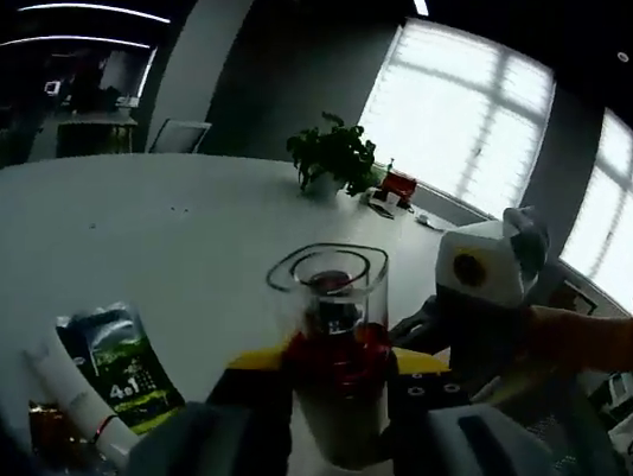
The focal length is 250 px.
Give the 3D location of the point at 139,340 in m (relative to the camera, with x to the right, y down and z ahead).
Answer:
(-0.195, 0.109, 0.203)

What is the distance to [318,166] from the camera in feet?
3.008

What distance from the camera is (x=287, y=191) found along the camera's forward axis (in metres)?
0.938

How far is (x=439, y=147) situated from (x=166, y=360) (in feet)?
8.032

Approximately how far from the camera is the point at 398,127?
2.187 meters

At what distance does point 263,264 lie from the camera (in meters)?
0.437

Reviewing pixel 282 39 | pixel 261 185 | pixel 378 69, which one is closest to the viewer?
pixel 261 185

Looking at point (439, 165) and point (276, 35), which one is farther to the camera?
point (276, 35)

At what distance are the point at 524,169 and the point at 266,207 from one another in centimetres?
229.4

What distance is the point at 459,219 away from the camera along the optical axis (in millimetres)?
2052

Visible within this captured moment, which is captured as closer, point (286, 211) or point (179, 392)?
point (179, 392)

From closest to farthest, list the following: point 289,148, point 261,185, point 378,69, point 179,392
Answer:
point 179,392 < point 261,185 < point 289,148 < point 378,69

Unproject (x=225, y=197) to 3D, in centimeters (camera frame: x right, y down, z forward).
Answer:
(-25.6, -11.2, 66.6)

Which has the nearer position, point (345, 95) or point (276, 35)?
point (345, 95)

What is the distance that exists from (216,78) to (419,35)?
2319mm

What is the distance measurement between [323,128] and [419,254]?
2.136 metres

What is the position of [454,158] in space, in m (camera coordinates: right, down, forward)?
(1.268, -0.744, 1.984)

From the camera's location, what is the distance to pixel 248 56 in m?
2.782

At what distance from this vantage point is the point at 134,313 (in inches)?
9.07

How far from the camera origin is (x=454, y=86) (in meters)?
1.807

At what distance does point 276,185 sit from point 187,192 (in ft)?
1.366

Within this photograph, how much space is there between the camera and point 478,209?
1.953 metres

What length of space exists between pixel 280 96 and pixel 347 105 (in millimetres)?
905
